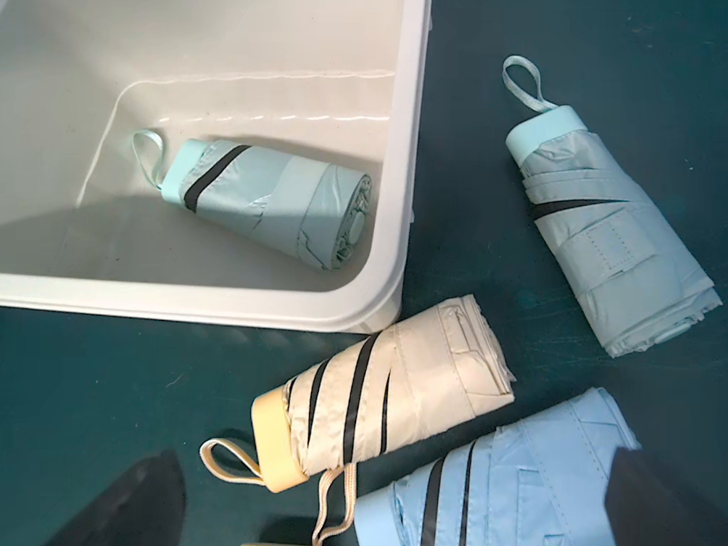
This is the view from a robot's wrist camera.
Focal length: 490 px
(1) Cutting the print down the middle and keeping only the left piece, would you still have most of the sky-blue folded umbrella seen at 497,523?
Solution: No.
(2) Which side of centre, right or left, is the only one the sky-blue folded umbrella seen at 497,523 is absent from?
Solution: Left.
